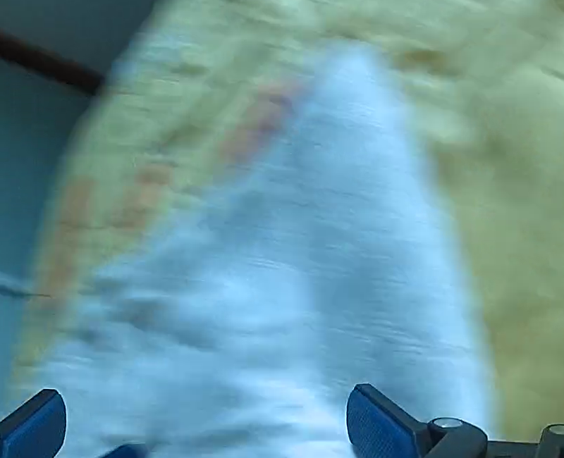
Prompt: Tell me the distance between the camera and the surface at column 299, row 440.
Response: Roughly 16.7 cm.

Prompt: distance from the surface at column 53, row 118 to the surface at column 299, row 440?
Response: It comes to 149.7 cm.

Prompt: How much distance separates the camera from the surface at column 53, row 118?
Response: About 143.8 cm from the camera.

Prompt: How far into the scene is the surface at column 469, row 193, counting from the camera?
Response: Looks like 15.1 cm.

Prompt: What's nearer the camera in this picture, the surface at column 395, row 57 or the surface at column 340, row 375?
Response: The surface at column 340, row 375 is in front.

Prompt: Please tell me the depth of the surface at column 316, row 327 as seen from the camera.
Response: About 18.3 cm from the camera.

